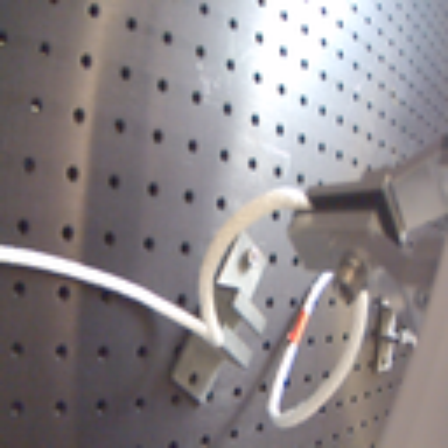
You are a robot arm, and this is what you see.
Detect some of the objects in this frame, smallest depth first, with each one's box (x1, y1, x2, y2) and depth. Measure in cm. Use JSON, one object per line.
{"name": "white cable", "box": [0, 245, 210, 340], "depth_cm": 16.4}
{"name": "silver metal bracket", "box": [172, 234, 266, 402], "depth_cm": 25.2}
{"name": "white cable", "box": [304, 273, 332, 315], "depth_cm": 30.3}
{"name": "silver metal bracket", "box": [378, 301, 416, 371], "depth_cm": 36.9}

